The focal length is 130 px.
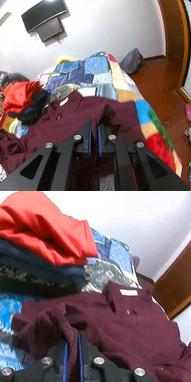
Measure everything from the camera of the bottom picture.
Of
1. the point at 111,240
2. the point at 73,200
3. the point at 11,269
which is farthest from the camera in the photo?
the point at 73,200

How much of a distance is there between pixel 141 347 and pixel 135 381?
26.2 centimetres

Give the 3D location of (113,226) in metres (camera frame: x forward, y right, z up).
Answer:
(1.492, 0.237, 0.737)

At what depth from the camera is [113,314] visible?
1.152ft

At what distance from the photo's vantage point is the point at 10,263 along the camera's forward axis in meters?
0.228

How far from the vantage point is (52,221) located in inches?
8.41

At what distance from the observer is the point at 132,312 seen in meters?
0.388

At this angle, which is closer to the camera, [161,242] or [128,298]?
[128,298]

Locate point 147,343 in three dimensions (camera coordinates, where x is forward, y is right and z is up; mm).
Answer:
(304, 143, -141)

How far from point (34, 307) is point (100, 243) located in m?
0.558

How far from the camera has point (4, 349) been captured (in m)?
0.204

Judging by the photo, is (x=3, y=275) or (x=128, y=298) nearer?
(x=3, y=275)

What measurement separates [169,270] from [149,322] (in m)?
2.095

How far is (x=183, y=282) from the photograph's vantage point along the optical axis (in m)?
1.794

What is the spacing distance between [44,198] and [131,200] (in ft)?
4.565

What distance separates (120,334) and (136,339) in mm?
49

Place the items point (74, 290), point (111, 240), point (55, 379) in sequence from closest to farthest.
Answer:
point (55, 379) < point (74, 290) < point (111, 240)

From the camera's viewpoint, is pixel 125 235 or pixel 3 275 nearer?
pixel 3 275

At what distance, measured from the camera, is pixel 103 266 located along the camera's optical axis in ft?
1.562

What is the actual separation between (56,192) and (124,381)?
1463 millimetres

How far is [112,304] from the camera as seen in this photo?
36.6 cm

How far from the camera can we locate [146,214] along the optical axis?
142.7cm

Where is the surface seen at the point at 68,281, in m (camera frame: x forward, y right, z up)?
(0.321, -0.066, 0.013)
